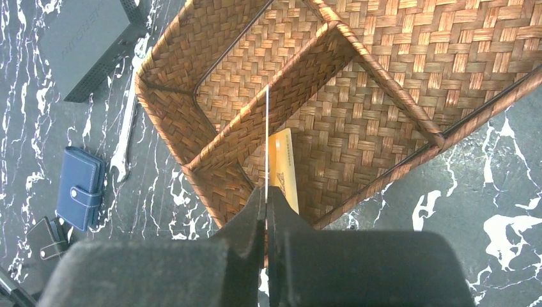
What is the longest dimension of the navy wallet near 84,166?
0.109 m

Looking at this photo, what's the depth of the wicker basket near 367,99?
0.228 m

How far off is the navy wallet near 84,166 from whoever took this picture?
0.371 m

